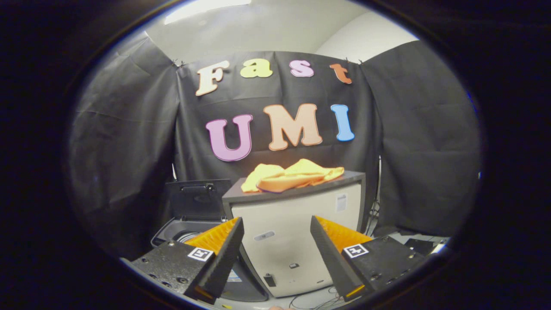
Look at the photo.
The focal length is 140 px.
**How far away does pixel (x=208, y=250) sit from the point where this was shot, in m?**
0.064 m

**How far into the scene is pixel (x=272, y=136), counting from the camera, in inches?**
31.6 in

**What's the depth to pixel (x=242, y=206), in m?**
0.298 m

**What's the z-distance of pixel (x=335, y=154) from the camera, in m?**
0.869 m

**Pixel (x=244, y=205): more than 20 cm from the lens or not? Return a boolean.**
true

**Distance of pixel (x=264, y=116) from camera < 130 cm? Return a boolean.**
true

